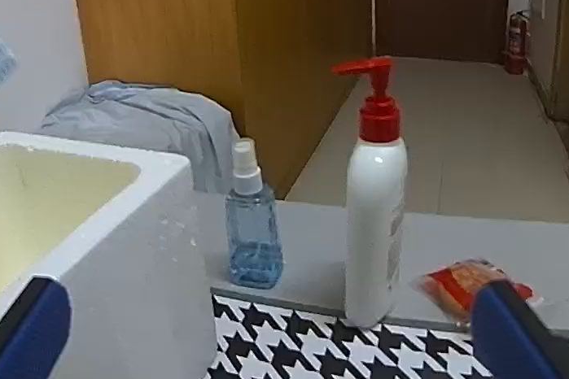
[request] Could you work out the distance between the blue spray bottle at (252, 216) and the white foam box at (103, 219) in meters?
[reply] About 0.178m.
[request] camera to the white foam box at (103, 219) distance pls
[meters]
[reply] About 0.225m.
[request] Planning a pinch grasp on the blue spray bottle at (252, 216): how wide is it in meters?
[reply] About 0.039m.
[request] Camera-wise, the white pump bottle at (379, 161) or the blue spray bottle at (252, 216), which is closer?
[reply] The white pump bottle.
